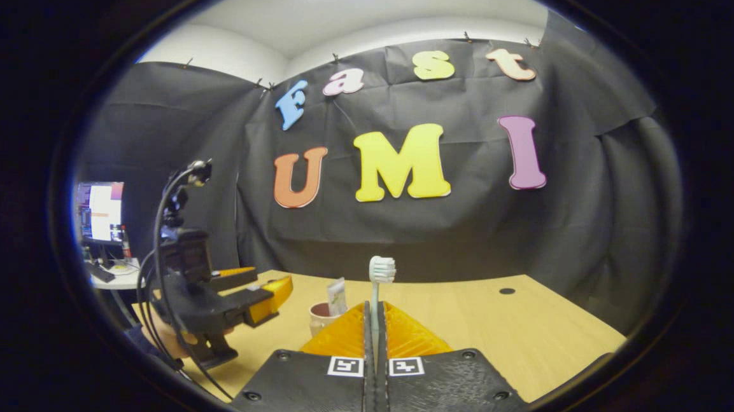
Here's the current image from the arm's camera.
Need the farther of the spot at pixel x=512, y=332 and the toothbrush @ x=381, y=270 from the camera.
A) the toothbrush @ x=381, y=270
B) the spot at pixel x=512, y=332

B

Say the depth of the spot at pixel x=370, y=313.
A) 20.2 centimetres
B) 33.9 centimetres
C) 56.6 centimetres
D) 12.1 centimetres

D

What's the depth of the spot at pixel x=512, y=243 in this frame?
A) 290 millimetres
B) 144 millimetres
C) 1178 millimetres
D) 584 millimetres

D

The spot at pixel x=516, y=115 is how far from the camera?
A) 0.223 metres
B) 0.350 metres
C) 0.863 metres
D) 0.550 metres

D

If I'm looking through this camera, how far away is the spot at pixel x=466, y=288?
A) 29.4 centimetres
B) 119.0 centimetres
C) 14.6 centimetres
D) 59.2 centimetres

D

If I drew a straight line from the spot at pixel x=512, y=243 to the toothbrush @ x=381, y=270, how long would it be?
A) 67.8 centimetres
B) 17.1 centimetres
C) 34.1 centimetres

A

